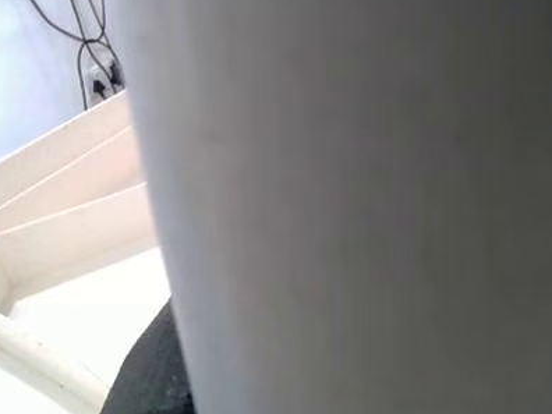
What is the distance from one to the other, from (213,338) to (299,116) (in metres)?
0.03

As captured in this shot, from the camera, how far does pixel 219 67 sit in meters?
0.05

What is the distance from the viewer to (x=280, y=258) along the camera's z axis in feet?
0.18

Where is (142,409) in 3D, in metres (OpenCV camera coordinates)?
(-0.016, 0.024, 0.071)

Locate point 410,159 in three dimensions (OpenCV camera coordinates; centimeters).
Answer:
(1.2, -0.4, 4.8)

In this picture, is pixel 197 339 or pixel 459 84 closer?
pixel 459 84

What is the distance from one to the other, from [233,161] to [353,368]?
2.5 centimetres

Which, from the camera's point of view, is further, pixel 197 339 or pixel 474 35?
pixel 197 339

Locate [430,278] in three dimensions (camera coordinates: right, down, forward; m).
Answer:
(0.014, 0.007, 0.052)

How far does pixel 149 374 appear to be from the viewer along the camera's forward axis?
2.90 inches

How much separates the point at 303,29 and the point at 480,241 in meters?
0.02

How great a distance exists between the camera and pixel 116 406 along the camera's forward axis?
7.3cm

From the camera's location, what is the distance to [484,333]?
5.3 cm

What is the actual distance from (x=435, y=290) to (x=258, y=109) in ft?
0.08

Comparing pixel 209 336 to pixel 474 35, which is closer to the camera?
pixel 474 35

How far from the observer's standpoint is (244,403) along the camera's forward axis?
0.215 feet

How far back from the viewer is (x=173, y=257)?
0.212 feet

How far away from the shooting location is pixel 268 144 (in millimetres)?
51

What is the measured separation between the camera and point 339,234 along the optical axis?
2.07 inches

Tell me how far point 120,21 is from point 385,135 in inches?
1.10

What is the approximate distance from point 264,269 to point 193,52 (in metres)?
0.02
